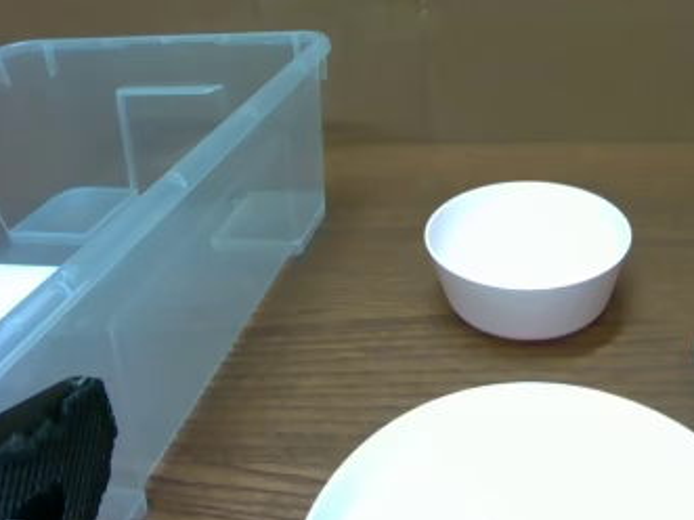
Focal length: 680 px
**Question:** The white bowl located at x=527, y=242 — how far ahead of the fingertips along the approach axis, in centimetres? Answer in JSON.
**Answer:** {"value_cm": 31.4}

**Question:** How far forward, along the gripper's axis, is the white plate located at x=527, y=464 from the tips of the jaws, in centimetres? Answer in JSON.
**Answer:** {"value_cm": 14.5}

**Question:** State the lateral offset of the white plate located at x=527, y=464 with respect to the gripper tips. [centimetres] Answer in JSON. Use signs: + is right.
**Answer:** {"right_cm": 4.3}

**Question:** Need the left-right offset of the white bowl located at x=527, y=242 wrt the fingertips. [centimetres] Answer in JSON. Count right as positive.
**Answer:** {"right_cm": 6.4}

**Question:** Using the camera on my hand, how far up or down is the white plate located at x=527, y=464 from where I point, in centimetres? Answer in JSON. Use signs: + is down.
**Answer:** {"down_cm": 16.9}

